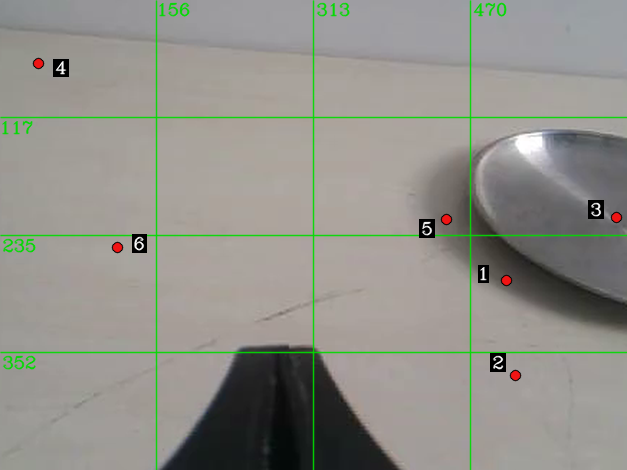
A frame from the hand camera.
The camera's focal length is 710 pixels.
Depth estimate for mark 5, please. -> Maybe 47.8 cm.
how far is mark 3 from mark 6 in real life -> Approximately 33.4 cm.
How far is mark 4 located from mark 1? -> About 43.8 cm apart.
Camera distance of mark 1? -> I'd estimate 43.1 cm.
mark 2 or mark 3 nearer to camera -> That would be mark 2.
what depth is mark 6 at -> Mark 6 sits about 41.9 cm away.
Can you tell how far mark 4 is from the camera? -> About 61.0 cm.
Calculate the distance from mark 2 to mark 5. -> approx 13.6 cm
